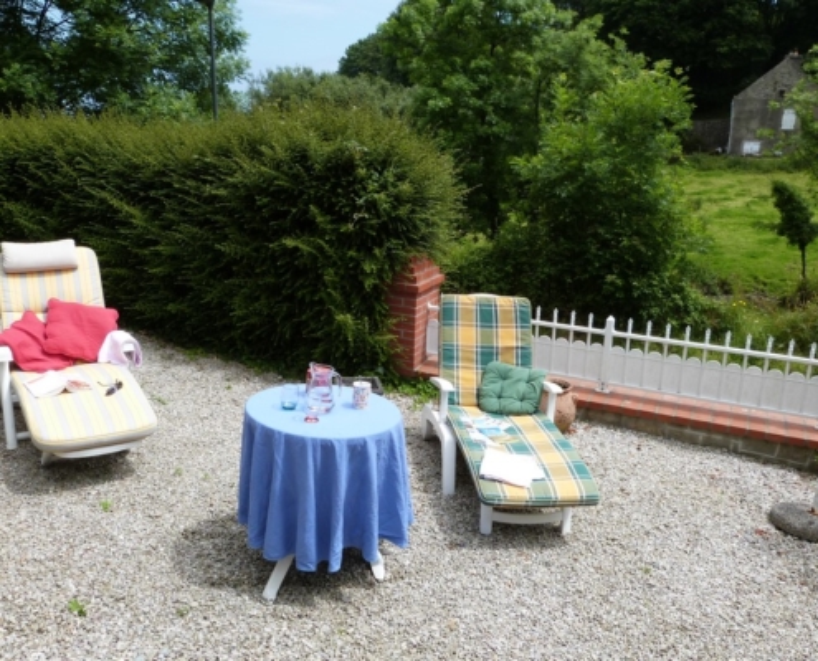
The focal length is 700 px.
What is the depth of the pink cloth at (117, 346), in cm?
557.8
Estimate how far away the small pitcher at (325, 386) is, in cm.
386.7
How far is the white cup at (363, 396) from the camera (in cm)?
384.4
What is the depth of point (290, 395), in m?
3.88
